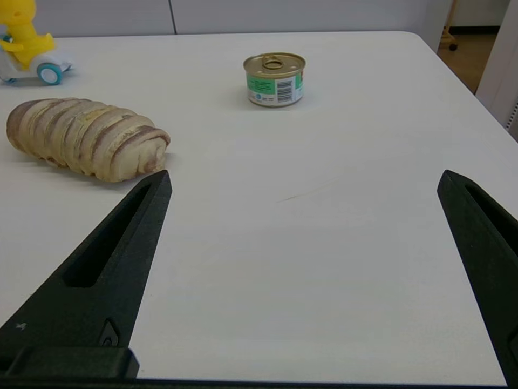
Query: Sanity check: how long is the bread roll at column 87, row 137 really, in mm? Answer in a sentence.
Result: Physically, the bread roll at column 87, row 137 is about 149 mm in length.
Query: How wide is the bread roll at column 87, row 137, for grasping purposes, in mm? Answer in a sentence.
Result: The span of the bread roll at column 87, row 137 from edge to edge is 67 mm.
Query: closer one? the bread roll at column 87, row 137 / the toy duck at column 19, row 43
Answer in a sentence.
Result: Out of the bread roll at column 87, row 137 and the toy duck at column 19, row 43, closest to the camera is the bread roll.
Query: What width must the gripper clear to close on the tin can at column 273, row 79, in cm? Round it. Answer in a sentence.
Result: Measured across, the tin can at column 273, row 79 comes to 6 cm.
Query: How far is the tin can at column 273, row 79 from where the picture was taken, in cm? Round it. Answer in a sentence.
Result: In this image, the depth of the tin can at column 273, row 79 is roughly 38 cm.
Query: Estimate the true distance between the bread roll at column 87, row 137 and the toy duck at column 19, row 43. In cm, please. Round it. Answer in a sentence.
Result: A straight line from the bread roll at column 87, row 137 to the toy duck at column 19, row 43 would be 24 cm long.
